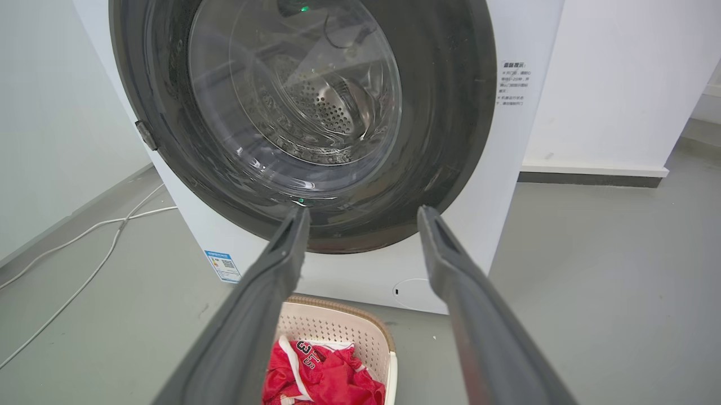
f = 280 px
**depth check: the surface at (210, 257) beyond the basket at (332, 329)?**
Yes

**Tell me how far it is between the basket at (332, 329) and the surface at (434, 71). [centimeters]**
About 47.0cm

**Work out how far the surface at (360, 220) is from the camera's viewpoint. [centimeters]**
About 43.7cm

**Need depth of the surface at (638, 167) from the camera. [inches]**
About 35.4in

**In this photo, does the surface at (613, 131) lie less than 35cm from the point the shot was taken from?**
No

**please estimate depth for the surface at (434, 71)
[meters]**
About 0.291m

